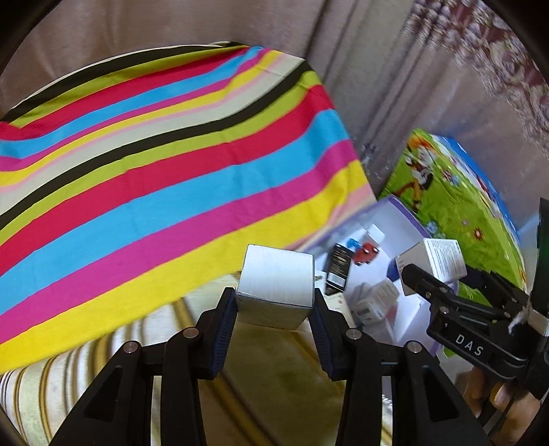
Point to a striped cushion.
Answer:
(103, 360)

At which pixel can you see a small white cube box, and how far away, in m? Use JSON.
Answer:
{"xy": [276, 285], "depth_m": 0.106}

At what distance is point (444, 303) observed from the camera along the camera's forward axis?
9.7 cm

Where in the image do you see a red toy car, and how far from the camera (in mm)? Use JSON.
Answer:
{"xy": [367, 252], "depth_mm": 367}

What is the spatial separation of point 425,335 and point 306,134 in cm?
40.5

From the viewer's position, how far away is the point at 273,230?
25.7 centimetres

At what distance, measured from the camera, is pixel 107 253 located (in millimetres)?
188

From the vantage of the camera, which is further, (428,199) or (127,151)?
(428,199)

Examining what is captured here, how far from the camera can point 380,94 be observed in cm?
69.9

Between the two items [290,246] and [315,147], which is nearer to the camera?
[290,246]

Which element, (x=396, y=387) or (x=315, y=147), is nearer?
(x=396, y=387)

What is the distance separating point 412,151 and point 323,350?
0.65 m

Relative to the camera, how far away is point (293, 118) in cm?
34.4

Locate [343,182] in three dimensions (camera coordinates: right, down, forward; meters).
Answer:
(0.102, -0.077, 0.280)

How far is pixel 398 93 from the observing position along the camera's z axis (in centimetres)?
63.8

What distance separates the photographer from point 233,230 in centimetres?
24.3

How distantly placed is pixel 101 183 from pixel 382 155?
109.6 cm

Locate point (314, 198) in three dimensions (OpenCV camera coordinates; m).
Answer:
(0.062, -0.057, 0.297)

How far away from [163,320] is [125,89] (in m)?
0.58

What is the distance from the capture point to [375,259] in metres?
0.41
